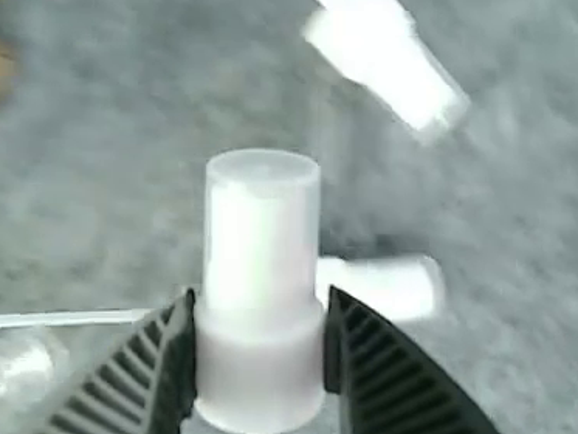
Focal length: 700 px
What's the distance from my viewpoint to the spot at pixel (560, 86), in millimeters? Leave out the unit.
183

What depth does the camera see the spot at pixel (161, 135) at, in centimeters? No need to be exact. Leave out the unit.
19

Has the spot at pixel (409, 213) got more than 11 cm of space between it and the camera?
Yep.

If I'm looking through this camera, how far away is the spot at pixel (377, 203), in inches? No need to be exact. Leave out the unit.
7

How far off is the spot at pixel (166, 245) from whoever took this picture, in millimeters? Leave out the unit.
192

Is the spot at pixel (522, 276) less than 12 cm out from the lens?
Nope.

